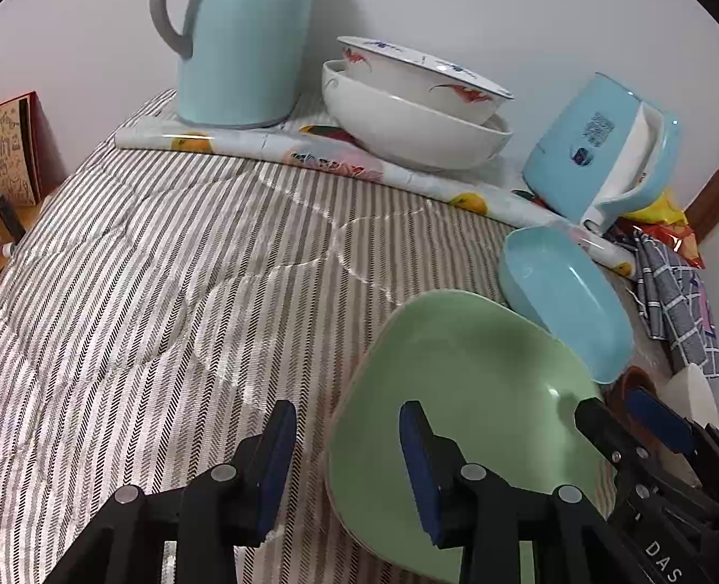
Which is more close to camera, the green plate located at column 466, row 409 or the point at column 299, row 163?
The green plate located at column 466, row 409
Which is more close to camera, the point at column 501, row 503 or the point at column 484, row 143?
The point at column 501, row 503
Which is more close to camera, the point at column 259, row 426 or the point at column 433, row 145?
The point at column 259, row 426
Which is more close to camera, the point at column 600, row 266 or the point at column 251, row 174?
The point at column 251, row 174
how far the green plate located at column 466, row 409 from the point at column 600, row 266
Answer in centimeters.
~30.8 cm
Please compute the straight-line distance between the point at column 501, row 503 and the point at column 251, row 174. Answer in centimeters.
~26.1 cm
